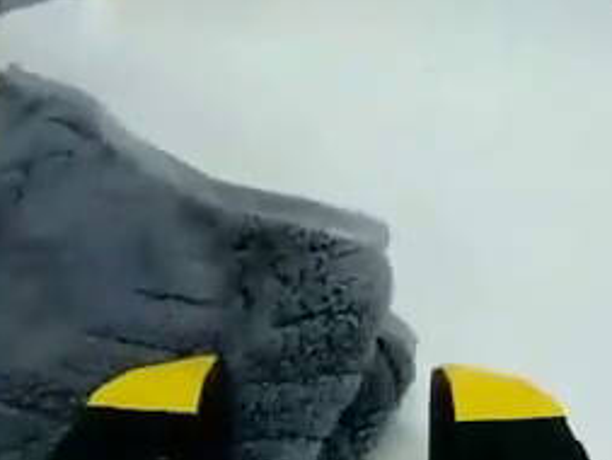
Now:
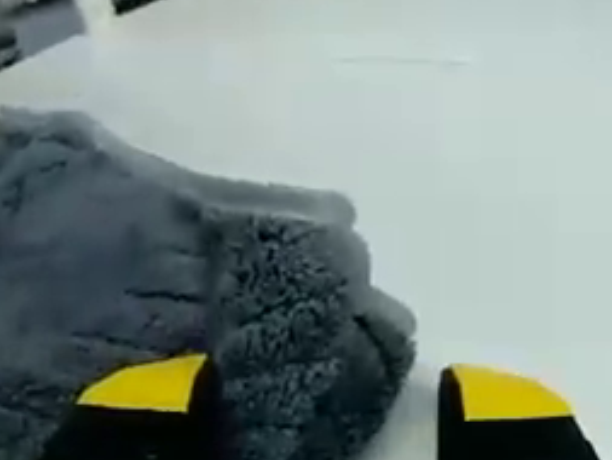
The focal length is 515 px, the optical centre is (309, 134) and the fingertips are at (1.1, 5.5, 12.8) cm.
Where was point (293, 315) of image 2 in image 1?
[333, 325]
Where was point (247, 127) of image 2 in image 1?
[245, 124]
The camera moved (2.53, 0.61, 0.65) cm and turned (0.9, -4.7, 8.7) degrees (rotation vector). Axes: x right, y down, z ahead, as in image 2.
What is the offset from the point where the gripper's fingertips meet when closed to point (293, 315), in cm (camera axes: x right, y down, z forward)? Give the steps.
In image 1: (333, 325)
Lens distortion: small
With the camera's turn undone = (333, 325) rotated by (-0.9, 4.7, -8.7) degrees = (406, 327)
Disparity in x = 406 - 293 = 113 px
Pixels from centre = 406 - 309 = 97 px
Depth = (focal length · move right - pixels from centre · move ahead) / disparity = (515 · 2.53 - 97 · 0.65) / 113 = (1302.95 - 63.05) / 113 = 1239.9 / 113 = 11.0 cm
Right of the camera = (x - centre x) · depth / focal length = (293 - 309) · 11.0 / 515 = -0.3 cm
Down from the camera = (y - centre y) · depth / focal length = (315 - 134) · 11.0 / 515 = 3.9 cm
From the fingertips = (right, down, depth) - fingertips = (-0.3, 3.9, 11.0) - (1.1, 5.5, 12.8) = (-1.4, -1.6, -1.8) cm
Between the fingers? maybe
